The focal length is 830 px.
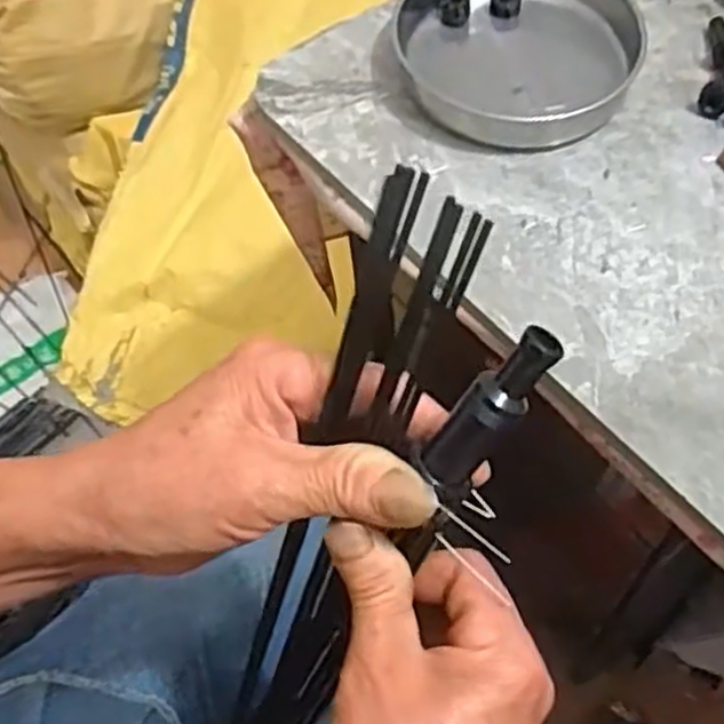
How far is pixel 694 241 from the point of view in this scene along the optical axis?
44.8 centimetres

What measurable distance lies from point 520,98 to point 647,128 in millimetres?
76

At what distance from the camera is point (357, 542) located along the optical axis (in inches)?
10.76

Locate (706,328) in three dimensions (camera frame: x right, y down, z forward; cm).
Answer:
(17.6, -1.6, 41.5)

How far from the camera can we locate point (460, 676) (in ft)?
0.812

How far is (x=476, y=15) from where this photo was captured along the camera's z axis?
565 mm

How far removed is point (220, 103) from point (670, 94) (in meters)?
0.709

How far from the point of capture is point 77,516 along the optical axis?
0.899ft

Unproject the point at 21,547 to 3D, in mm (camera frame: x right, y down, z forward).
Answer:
(-111, 63, 284)

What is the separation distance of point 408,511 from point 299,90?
0.346 m

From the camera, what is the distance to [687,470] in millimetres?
368

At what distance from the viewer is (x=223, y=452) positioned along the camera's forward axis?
10.50 inches

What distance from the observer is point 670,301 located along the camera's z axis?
0.428 metres

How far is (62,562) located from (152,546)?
43 millimetres

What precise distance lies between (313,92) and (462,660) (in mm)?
379

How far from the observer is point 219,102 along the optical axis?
3.656 feet

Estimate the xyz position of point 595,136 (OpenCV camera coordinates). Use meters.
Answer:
(0.136, -0.126, 0.494)
